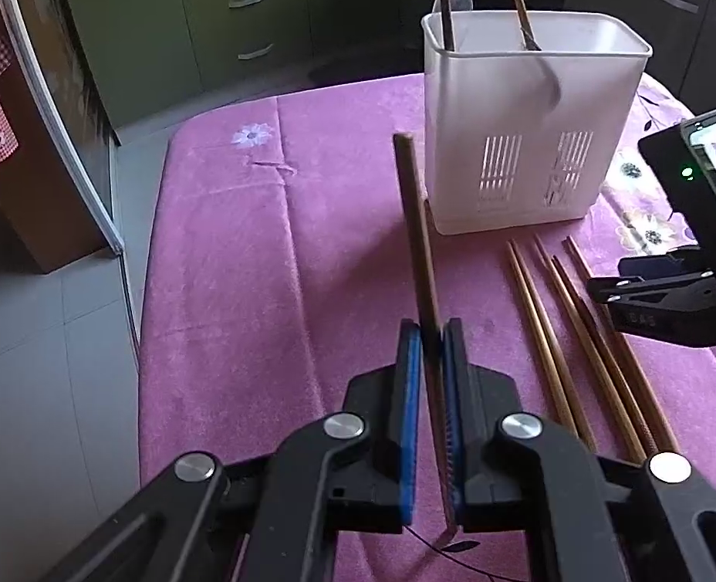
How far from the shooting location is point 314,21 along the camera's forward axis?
163.9cm

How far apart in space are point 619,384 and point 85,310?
137.2 cm

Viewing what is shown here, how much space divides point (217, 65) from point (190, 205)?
1.505 meters

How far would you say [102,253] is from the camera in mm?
1360

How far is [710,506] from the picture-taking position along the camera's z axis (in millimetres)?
54

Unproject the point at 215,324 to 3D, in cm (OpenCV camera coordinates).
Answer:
(-10.2, 2.6, 33.0)

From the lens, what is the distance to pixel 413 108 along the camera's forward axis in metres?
0.461

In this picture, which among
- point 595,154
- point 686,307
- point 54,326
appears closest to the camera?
point 686,307

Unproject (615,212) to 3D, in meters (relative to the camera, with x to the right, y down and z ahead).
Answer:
(0.217, -0.062, 0.357)

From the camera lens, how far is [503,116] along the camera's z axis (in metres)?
0.263

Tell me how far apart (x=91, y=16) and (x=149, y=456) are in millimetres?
1607

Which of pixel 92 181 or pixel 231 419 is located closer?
pixel 231 419

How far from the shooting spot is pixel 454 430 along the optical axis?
3.49 inches

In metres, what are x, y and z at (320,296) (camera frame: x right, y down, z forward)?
(-0.027, 0.004, 0.337)

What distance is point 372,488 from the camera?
0.076m

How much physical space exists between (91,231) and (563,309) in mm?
1372

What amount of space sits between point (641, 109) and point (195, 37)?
1581mm

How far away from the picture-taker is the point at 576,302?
31.0cm

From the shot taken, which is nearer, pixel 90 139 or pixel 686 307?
pixel 686 307

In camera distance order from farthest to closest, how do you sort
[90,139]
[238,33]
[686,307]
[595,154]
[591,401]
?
1. [238,33]
2. [90,139]
3. [595,154]
4. [591,401]
5. [686,307]

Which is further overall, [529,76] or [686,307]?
[529,76]

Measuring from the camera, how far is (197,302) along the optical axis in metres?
0.341

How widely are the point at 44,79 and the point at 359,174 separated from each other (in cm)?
99.3
